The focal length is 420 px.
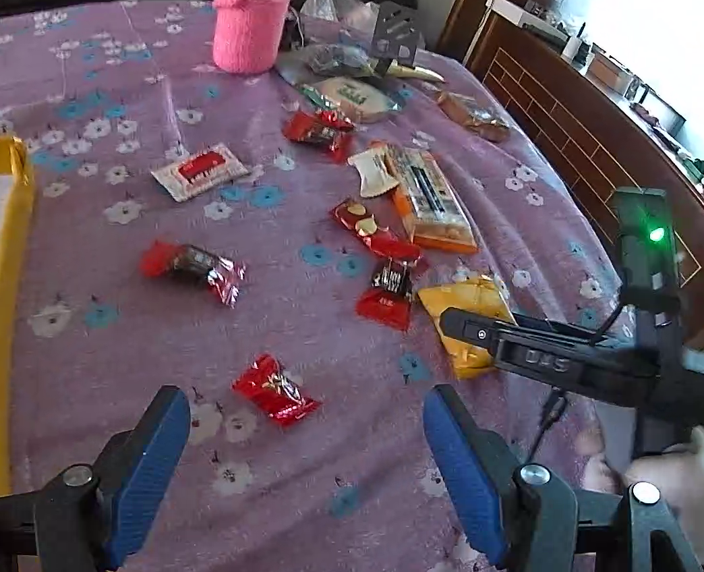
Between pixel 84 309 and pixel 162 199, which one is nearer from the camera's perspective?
pixel 84 309

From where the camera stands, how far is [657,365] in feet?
0.492

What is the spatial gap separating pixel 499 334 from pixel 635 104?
1212mm

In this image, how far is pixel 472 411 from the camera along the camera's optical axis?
0.828 ft

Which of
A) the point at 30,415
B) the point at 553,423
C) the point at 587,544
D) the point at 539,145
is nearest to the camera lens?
the point at 587,544

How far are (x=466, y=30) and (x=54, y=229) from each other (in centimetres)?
170.7

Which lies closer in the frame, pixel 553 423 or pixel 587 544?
pixel 587 544

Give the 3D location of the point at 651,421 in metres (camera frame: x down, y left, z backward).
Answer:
(0.063, -0.143, -0.150)

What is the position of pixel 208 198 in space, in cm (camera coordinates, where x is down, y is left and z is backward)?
(-6.5, 10.5, -28.9)

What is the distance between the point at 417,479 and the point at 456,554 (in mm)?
51

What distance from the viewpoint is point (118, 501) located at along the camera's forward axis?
0.062 m

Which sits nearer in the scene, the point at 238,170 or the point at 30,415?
the point at 30,415

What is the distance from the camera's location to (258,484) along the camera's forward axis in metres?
0.185

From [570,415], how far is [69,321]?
34.6cm

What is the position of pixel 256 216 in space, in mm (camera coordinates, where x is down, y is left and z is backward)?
(-50, 69, -293)

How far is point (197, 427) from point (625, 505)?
18.8 cm

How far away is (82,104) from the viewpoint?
29.3 cm

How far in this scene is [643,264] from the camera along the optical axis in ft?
0.519

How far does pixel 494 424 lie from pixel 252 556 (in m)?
0.168

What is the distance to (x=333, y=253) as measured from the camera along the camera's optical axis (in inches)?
11.69

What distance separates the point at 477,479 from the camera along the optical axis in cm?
7.5

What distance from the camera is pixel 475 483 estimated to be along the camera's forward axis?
7.5 cm

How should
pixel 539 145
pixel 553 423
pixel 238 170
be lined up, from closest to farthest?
pixel 553 423 → pixel 238 170 → pixel 539 145
